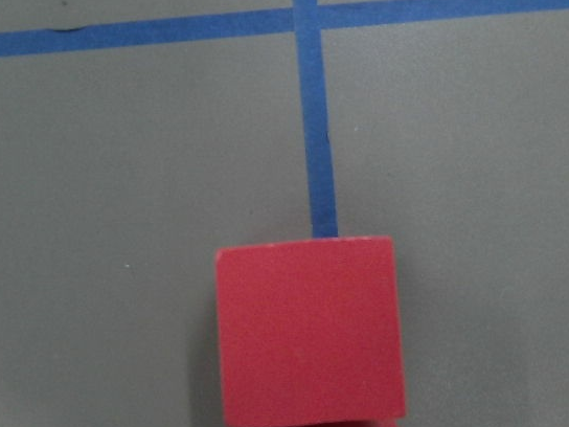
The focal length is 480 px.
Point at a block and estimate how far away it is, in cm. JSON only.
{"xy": [309, 309], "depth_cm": 13.4}
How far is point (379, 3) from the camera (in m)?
0.192
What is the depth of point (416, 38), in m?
0.191
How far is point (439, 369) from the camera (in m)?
0.180
